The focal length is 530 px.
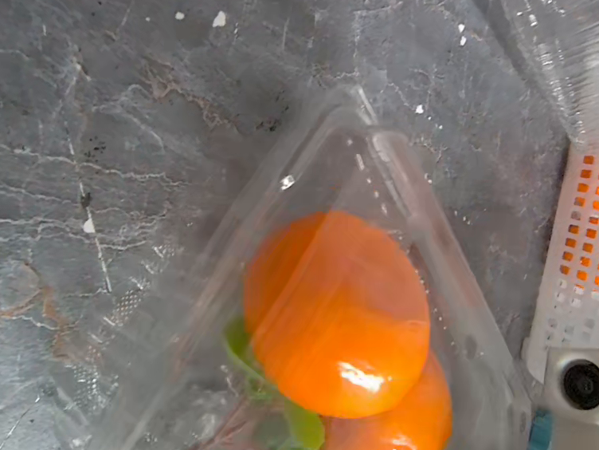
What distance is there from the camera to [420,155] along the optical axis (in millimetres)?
291

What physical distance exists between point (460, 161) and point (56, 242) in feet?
0.801

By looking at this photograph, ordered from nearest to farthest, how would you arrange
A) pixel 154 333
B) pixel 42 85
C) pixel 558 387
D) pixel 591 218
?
pixel 42 85 < pixel 154 333 < pixel 558 387 < pixel 591 218

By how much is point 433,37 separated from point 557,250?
0.250 metres

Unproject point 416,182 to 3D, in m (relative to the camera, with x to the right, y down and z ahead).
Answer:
(0.062, -0.023, 0.295)

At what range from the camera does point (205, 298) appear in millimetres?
201

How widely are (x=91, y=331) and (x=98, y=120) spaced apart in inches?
2.47

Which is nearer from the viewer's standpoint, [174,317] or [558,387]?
[174,317]

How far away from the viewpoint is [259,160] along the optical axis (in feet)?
0.679

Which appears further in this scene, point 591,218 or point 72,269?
point 591,218

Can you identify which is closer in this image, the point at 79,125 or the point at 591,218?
the point at 79,125

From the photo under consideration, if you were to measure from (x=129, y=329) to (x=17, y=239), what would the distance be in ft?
0.162

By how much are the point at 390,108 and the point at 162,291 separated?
0.141m

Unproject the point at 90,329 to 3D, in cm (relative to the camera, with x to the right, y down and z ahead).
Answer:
(-6.8, 3.1, 16.8)

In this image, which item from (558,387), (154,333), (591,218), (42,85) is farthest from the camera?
(591,218)

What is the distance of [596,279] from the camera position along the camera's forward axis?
427 millimetres

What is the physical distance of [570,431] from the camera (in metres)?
0.256

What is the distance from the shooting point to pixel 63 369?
164 millimetres

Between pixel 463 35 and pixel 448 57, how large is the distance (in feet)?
0.056

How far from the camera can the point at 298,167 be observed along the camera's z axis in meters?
0.224

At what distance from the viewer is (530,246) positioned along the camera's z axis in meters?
0.443

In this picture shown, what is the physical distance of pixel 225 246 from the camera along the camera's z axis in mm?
203

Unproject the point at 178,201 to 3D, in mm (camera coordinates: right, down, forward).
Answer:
(-43, -8, 183)
